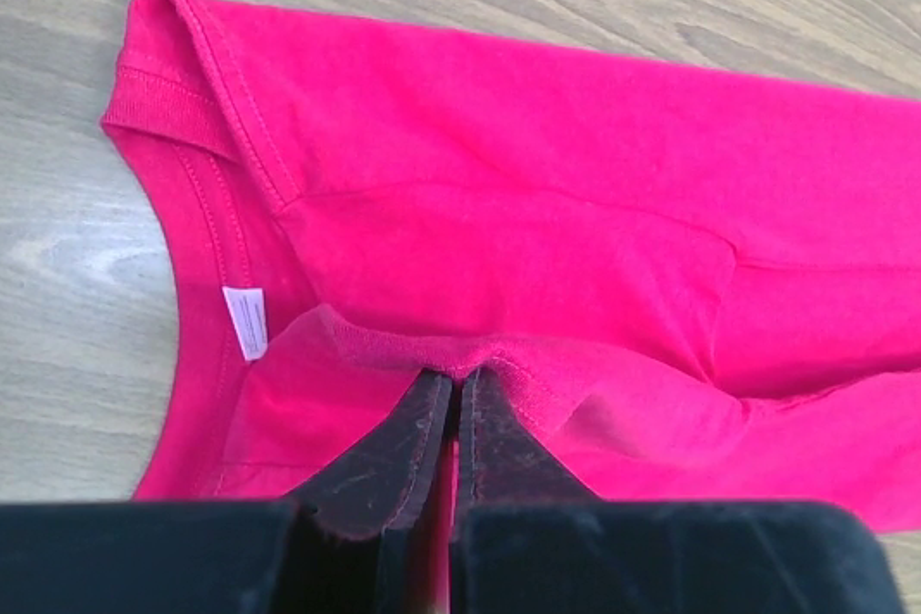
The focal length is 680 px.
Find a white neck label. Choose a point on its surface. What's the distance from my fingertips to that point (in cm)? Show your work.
Where the fingertips would meet: at (461, 378), depth ≈ 14.9 cm
White neck label: at (247, 323), depth ≈ 24.6 cm
Forward = object depth - fingertip depth = 24.6 - 14.9 = 9.7 cm
Right of the fingertips ≈ -8.2 cm
Down from the fingertips ≈ -0.9 cm
Distance = sqrt(forward^2 + right^2 + down^2) = sqrt(9.7^2 + (-8.2)^2 + (-0.9)^2) = 12.7 cm
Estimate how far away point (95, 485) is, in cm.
23.9
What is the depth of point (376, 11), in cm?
27.3
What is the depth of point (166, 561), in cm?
3.3
